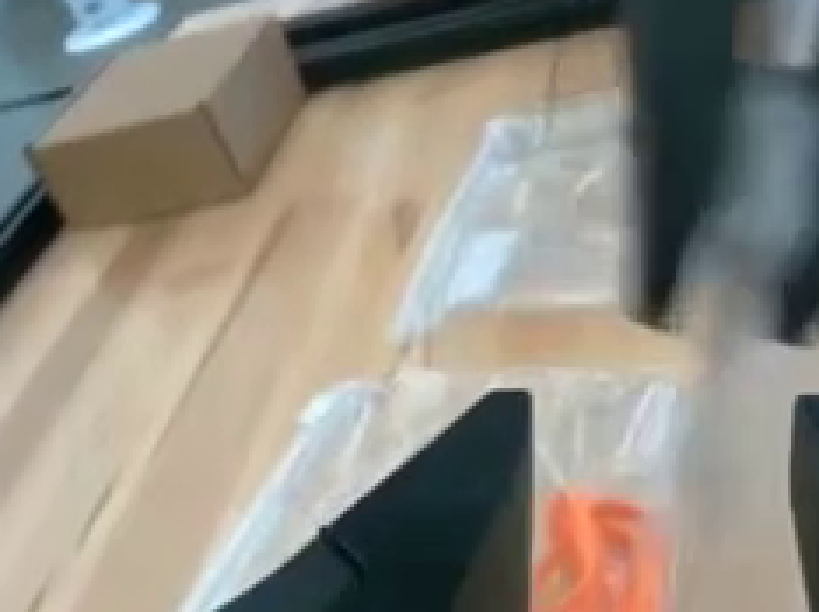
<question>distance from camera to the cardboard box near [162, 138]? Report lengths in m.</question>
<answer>Approximately 0.552 metres.</answer>
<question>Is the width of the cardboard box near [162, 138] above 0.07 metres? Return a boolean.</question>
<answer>True</answer>
